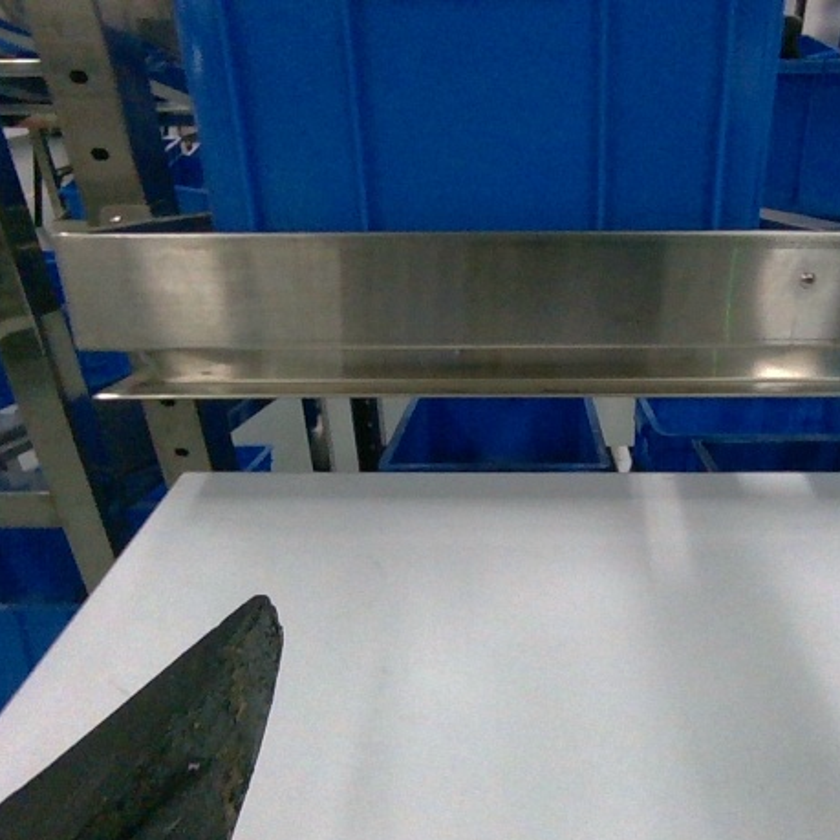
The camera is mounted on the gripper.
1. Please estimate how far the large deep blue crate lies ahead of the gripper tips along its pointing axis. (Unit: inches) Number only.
14.7
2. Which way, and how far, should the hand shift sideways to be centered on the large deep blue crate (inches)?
left: 1.4
